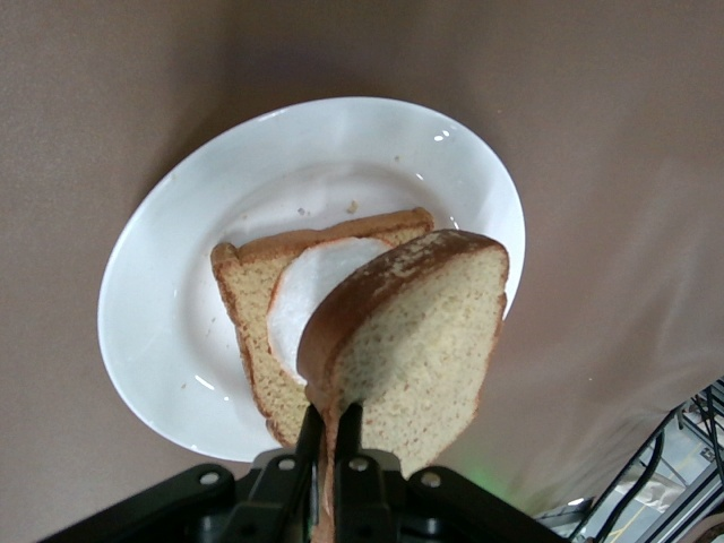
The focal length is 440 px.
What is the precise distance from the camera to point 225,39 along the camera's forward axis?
17.1cm

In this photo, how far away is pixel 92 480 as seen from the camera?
26.9 centimetres

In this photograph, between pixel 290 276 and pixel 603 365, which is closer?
pixel 290 276

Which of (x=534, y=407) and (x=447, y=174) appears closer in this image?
(x=447, y=174)

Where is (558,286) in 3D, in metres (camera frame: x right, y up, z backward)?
(0.147, -0.010, -0.331)

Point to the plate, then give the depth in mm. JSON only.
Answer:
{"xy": [171, 295], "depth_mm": 200}

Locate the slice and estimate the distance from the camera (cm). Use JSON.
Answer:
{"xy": [419, 339], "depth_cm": 15.4}

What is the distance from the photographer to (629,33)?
23.4 centimetres

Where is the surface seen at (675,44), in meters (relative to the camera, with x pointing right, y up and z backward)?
(0.179, 0.131, -0.249)

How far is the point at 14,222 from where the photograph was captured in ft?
0.59

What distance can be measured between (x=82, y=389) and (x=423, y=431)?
0.18m

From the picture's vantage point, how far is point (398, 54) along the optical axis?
0.20 meters

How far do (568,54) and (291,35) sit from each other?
14.7 centimetres

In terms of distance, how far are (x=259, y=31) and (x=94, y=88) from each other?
0.07m

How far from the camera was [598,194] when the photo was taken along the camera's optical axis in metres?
0.29

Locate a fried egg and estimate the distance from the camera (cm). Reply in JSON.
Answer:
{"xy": [309, 289], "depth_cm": 20.7}

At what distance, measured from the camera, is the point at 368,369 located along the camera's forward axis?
142 mm

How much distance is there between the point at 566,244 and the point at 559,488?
0.41 meters

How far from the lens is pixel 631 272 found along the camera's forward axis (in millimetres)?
356

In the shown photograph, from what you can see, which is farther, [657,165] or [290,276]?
[657,165]
